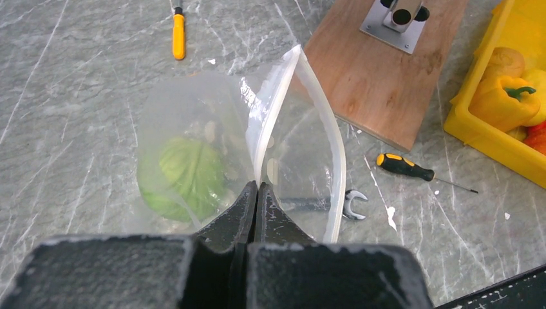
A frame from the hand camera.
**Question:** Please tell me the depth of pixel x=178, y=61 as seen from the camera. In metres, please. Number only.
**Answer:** 0.443

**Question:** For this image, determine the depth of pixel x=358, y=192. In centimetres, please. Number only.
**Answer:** 38.6

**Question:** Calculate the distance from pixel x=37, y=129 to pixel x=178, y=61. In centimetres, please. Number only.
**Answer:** 21.9

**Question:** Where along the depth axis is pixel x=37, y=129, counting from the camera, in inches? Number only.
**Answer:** 15.1

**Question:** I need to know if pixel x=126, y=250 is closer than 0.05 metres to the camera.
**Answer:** Yes.

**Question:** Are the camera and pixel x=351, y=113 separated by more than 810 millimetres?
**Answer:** No.

